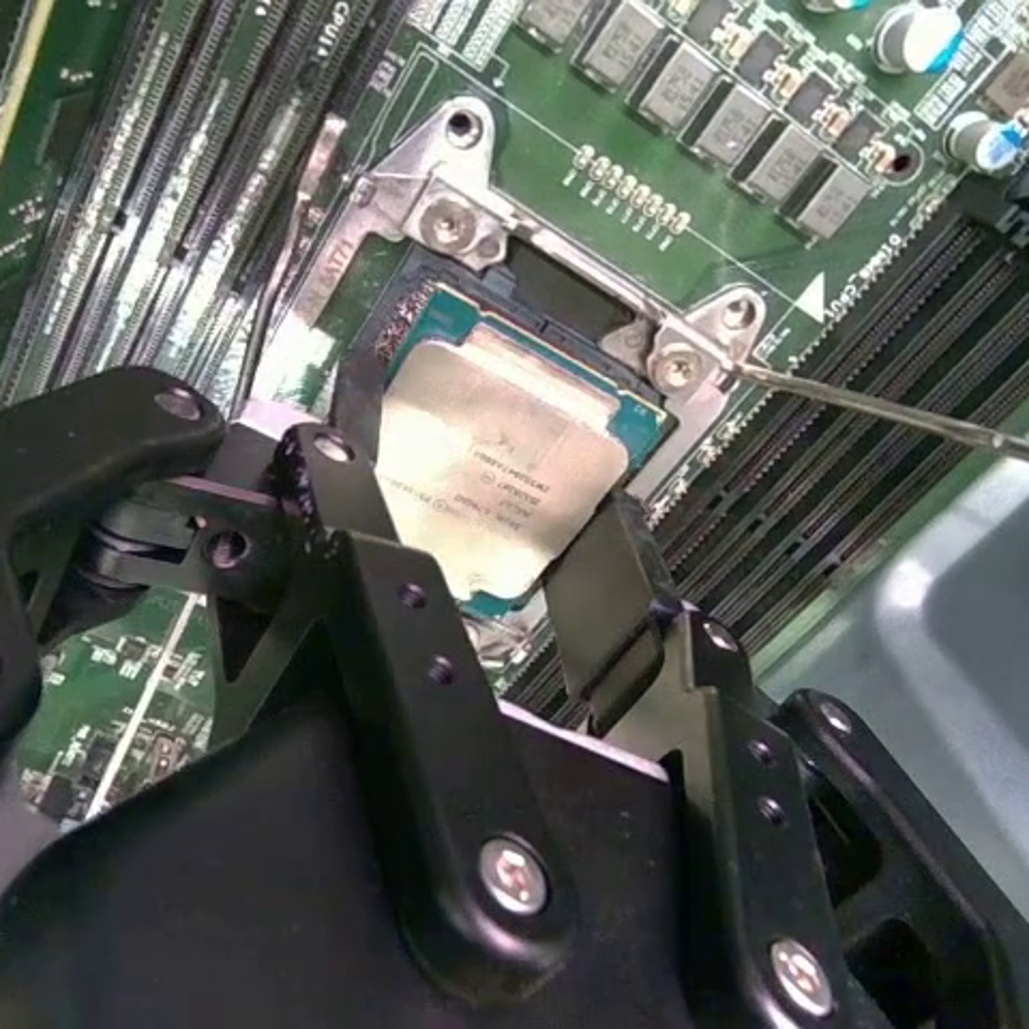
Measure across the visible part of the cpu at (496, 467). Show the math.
Real size ≈ 4.1 cm
Edges: (385, 402), (587, 520)
Apparent size = √((587 - 385)² + (520 - 402)²) = 234 px
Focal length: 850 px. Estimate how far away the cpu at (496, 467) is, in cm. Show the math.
Depth = focal length × real size / apparent size = 850 × 4.1 / 234 = 14.9 cm
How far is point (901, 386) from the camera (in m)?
0.15
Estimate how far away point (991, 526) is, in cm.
16.4
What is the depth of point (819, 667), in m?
0.18
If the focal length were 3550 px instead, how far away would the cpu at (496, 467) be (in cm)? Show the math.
Depth = focal length × real size / apparent size = 3550 × 4.1 / 234 = 62.2 cm
